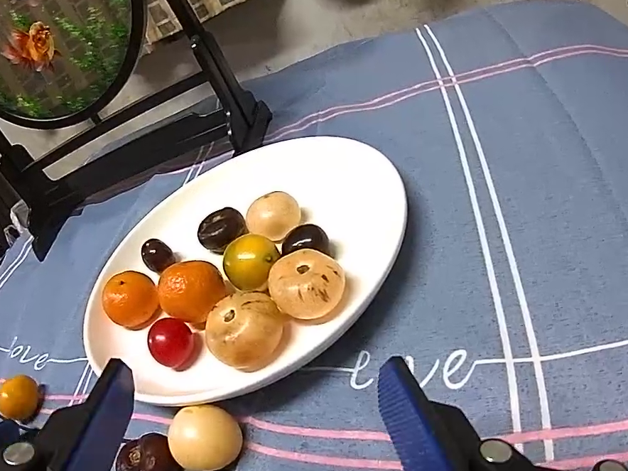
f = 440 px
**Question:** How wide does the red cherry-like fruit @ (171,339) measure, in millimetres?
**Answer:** approx. 30 mm

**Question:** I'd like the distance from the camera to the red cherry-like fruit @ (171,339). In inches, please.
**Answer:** approx. 10.5 in

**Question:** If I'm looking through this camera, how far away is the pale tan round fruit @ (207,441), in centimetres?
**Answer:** approx. 20.4 cm

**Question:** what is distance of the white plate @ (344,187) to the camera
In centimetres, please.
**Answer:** approx. 32.2 cm

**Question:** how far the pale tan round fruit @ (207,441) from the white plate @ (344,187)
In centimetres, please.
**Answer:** approx. 20.6 cm

